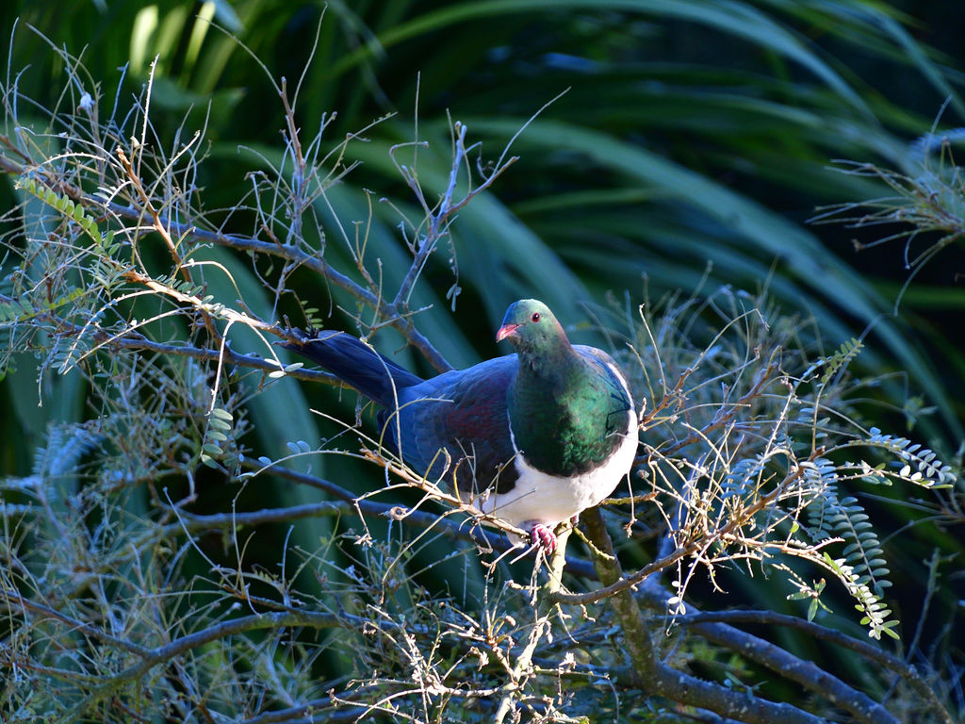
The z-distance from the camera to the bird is 1.40 metres.
